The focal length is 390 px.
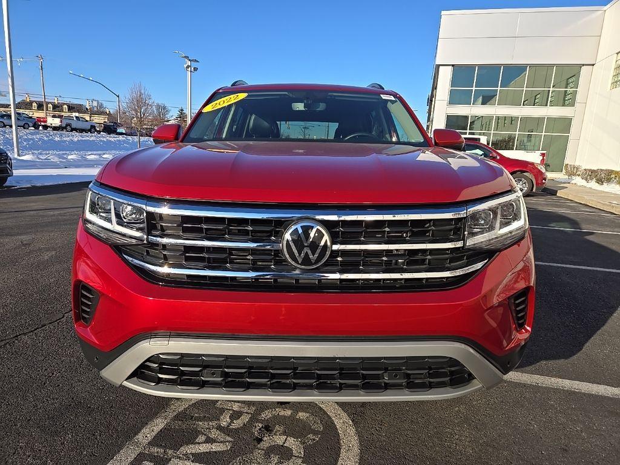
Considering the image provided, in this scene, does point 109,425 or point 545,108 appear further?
point 545,108

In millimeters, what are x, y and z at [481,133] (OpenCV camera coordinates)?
(10990, -6361, 25250)

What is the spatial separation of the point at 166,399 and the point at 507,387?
191 cm

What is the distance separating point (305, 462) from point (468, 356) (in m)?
0.83

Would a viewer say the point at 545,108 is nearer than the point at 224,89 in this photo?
No

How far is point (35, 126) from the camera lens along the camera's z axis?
4731cm

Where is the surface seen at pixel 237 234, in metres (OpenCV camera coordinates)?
(-0.29, 0.01, 1.57)

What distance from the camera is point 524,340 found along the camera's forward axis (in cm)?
172

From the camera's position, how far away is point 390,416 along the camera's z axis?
201 cm

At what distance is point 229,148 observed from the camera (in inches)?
84.7

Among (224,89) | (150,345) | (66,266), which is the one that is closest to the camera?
(150,345)

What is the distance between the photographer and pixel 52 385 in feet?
7.17

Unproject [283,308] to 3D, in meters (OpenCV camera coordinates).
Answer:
(-0.10, 0.29, 1.50)

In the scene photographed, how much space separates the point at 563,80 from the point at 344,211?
94.0 ft

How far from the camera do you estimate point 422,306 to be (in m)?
1.52

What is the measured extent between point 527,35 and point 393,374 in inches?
1110

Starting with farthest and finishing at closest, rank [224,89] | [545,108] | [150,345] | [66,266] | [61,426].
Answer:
[545,108]
[66,266]
[224,89]
[61,426]
[150,345]

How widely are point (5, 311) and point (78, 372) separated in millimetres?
1301

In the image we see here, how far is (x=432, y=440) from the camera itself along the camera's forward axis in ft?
6.09

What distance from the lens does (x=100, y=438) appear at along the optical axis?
180cm

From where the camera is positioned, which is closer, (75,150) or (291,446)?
(291,446)

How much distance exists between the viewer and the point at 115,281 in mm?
1583

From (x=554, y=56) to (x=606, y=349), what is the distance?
26809 millimetres
